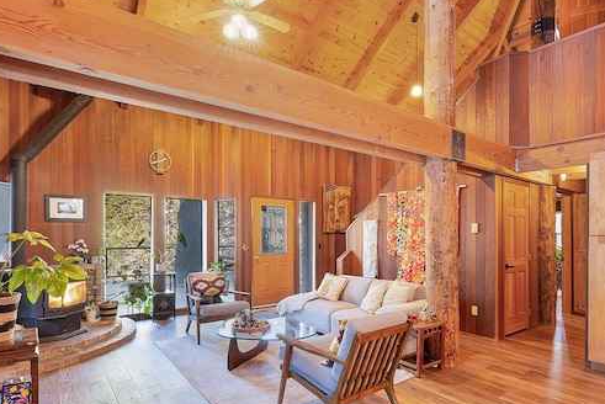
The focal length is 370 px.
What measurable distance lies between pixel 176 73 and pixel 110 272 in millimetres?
5591

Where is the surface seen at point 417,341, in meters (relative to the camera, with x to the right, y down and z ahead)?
(1.16, 1.42, 3.64)

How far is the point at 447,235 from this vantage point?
12.3 feet

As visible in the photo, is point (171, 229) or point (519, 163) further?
point (171, 229)

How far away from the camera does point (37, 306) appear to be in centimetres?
423

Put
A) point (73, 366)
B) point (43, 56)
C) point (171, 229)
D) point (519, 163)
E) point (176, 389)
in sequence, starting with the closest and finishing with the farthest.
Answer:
point (43, 56) → point (176, 389) → point (73, 366) → point (519, 163) → point (171, 229)

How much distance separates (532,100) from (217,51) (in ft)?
13.8

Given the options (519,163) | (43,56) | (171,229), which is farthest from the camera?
(171,229)

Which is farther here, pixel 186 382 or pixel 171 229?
pixel 171 229

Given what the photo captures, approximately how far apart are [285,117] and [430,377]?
2.86m

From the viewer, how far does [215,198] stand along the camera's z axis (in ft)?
23.2

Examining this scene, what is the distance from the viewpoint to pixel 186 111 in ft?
7.71

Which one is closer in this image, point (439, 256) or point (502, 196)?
point (439, 256)

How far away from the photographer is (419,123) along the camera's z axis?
11.1 feet

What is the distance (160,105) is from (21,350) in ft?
6.18

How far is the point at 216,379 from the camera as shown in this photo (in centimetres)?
348

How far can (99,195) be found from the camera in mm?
5961

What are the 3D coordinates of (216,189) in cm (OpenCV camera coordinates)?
(-164, -24, 710)

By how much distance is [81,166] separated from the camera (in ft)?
19.1

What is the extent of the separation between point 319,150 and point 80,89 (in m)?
6.38

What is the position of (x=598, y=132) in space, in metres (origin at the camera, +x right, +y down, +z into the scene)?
(3.33, -0.78, 4.01)

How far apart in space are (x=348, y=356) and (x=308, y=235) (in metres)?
5.79

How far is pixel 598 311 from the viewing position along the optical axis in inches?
143
